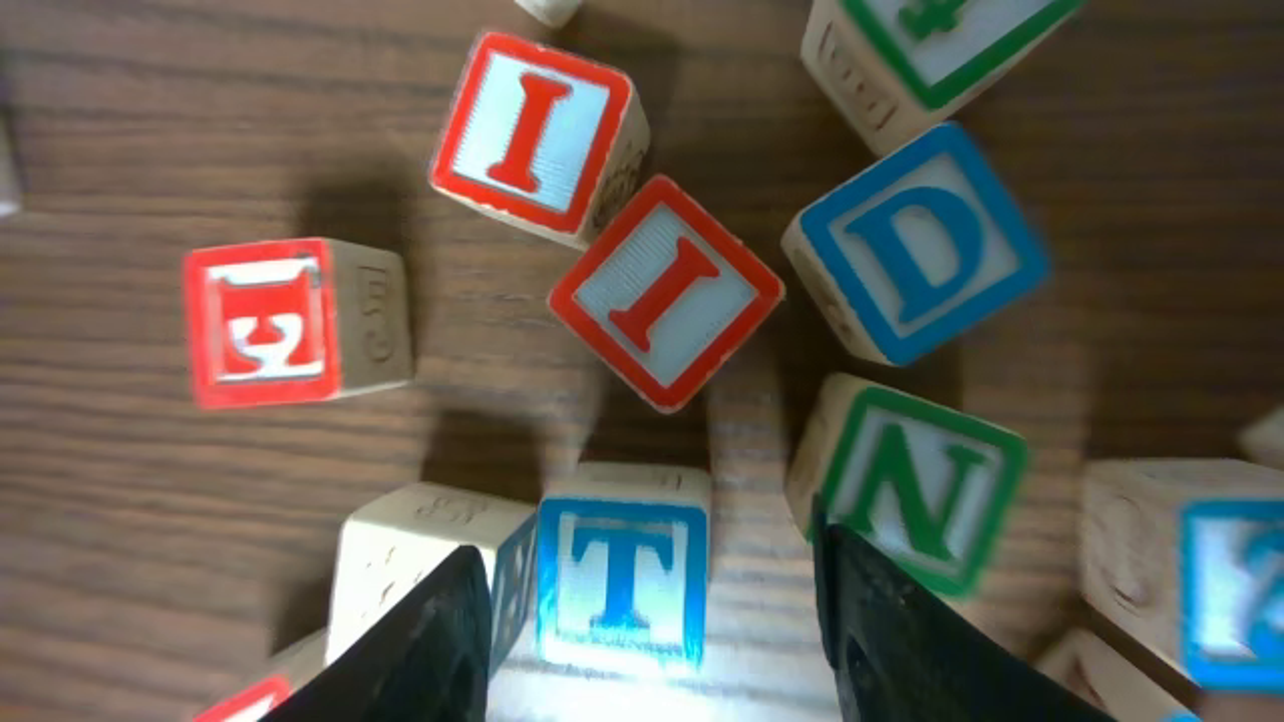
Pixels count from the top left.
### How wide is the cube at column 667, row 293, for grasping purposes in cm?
2.9

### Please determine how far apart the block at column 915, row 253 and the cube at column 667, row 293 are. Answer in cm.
4.1

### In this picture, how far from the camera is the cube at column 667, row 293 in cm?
11.1

